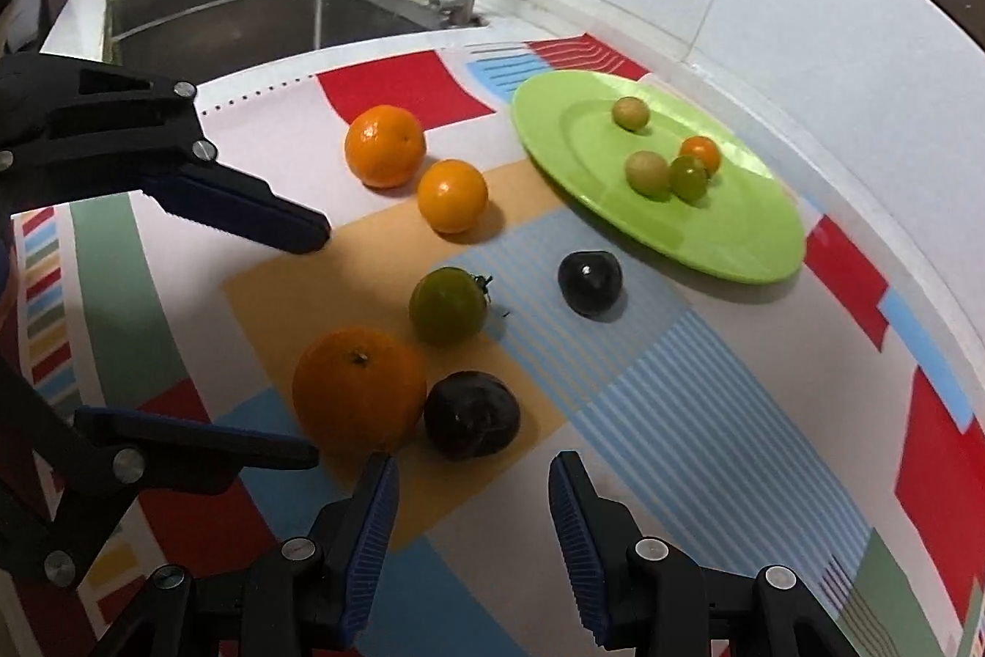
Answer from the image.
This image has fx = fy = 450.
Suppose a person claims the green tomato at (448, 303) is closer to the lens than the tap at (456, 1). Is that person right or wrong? right
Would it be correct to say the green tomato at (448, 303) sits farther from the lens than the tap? no
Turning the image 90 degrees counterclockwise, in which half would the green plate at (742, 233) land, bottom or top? top
